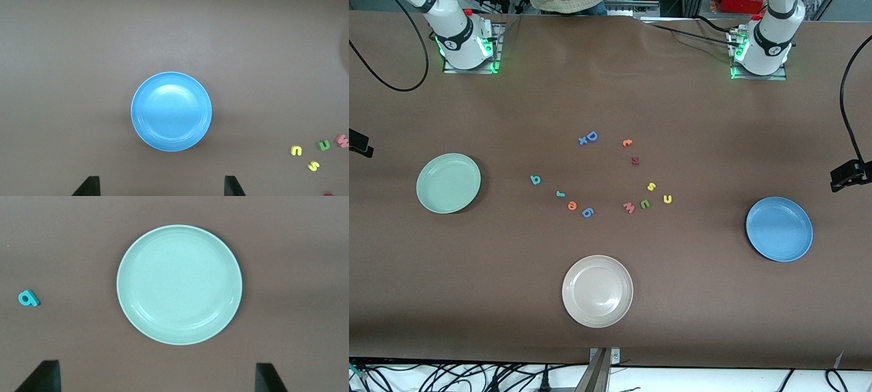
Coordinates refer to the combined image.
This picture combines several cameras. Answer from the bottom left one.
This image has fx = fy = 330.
Input: what depth is the green plate at (178, 286) at
Output: From the viewpoint of this photo, the green plate at (178, 286) is 543 mm away.
Input: Q: lateral offset of the green plate at (178, 286) from the end effector's fingertips.
Output: The horizontal offset in the image from the tool tip to the green plate at (178, 286) is 7 mm right.
